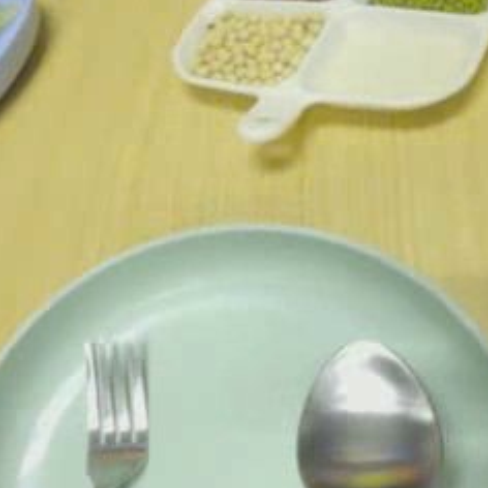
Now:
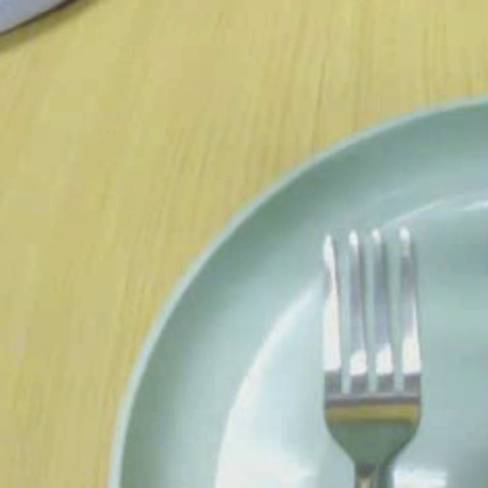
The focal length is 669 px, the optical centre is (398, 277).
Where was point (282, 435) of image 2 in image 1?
[65, 470]
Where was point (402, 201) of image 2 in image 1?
[134, 311]
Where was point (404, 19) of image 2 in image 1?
[164, 163]
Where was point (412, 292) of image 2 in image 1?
[142, 375]
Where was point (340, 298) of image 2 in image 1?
[96, 381]
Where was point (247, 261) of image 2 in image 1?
[37, 358]
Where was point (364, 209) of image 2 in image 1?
[110, 319]
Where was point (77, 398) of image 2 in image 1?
out of view
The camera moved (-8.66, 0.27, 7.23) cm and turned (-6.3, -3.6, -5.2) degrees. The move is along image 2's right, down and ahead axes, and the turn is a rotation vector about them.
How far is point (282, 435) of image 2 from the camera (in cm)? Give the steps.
In image 1: (65, 470)
Lens distortion: too large to triangulate
Estimated depth ≈ 15.7 cm
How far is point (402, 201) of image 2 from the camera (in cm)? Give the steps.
In image 1: (134, 311)
Lens distortion: too large to triangulate
Estimated depth ≈ 17.5 cm
